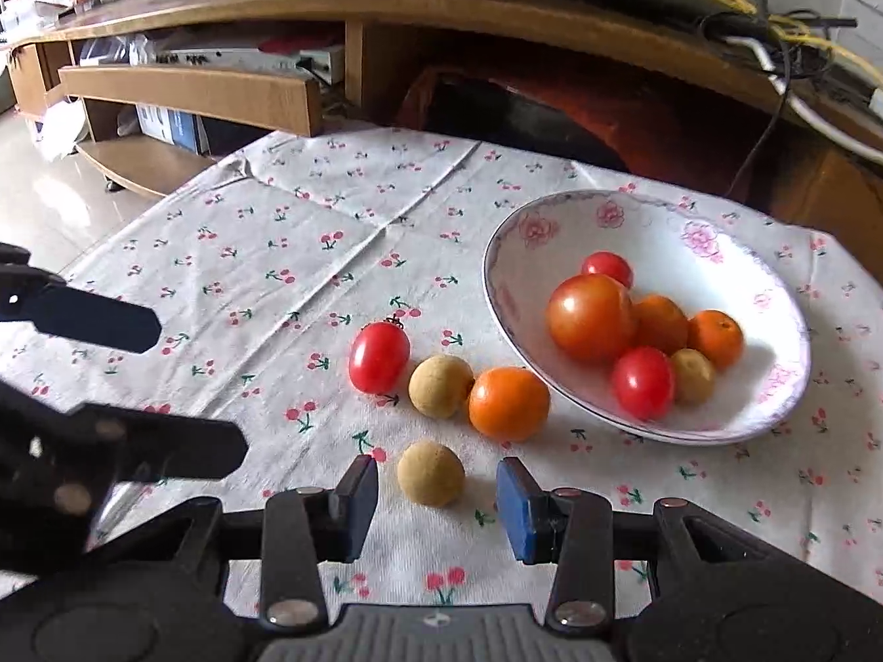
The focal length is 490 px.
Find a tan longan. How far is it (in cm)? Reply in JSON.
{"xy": [441, 386], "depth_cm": 19.7}
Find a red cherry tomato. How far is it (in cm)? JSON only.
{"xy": [378, 356], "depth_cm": 20.8}
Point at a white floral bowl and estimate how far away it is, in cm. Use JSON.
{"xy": [754, 416], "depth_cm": 18.0}
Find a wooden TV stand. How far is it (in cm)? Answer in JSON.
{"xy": [498, 23], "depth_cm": 28.1}
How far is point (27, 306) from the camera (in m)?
0.122
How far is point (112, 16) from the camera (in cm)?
44.2
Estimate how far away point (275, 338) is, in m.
0.239
